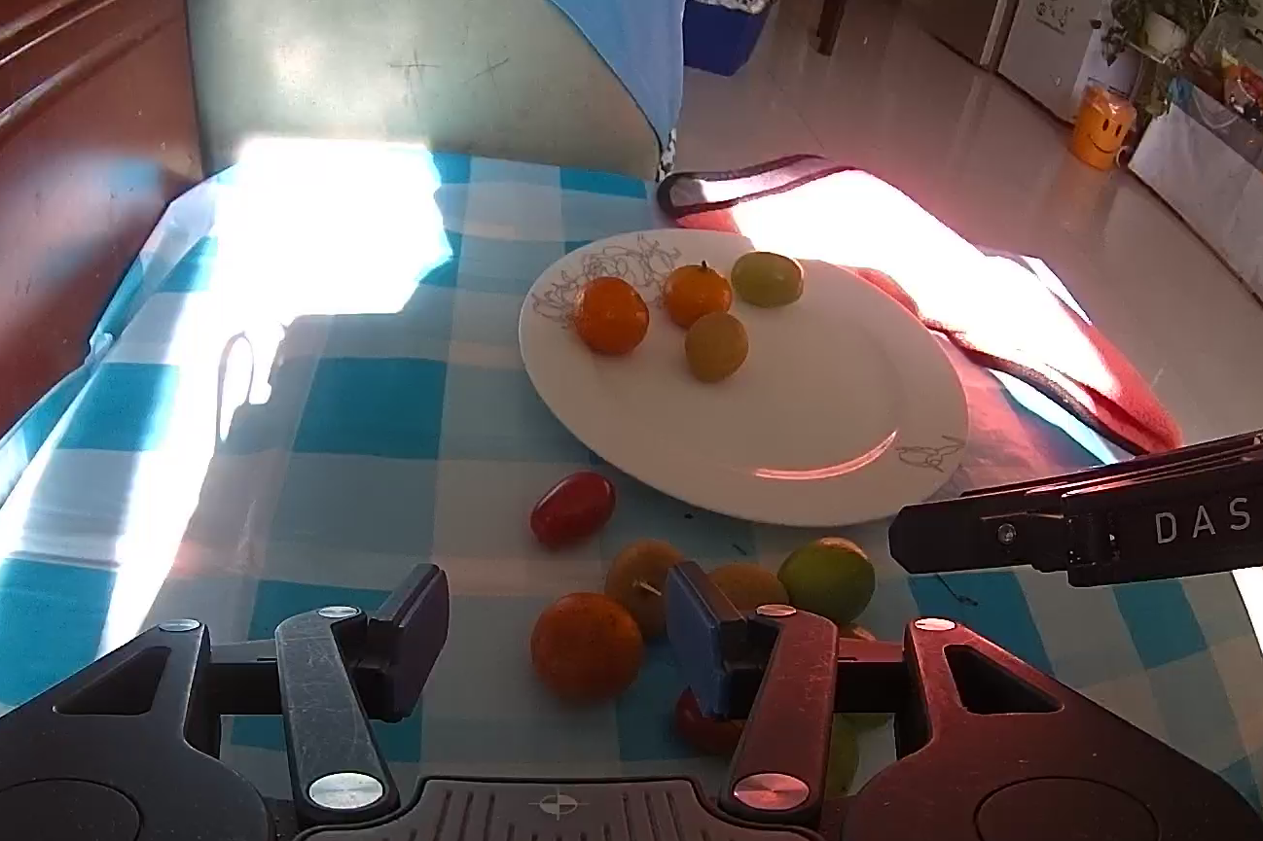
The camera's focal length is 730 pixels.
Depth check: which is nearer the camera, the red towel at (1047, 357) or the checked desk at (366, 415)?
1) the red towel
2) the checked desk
2
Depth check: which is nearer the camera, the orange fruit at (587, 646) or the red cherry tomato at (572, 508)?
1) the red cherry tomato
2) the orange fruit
2
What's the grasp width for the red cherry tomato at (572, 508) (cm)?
2.1 cm.
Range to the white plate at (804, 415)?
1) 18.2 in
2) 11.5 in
2
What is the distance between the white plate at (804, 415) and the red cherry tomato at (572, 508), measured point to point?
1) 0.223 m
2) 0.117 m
2
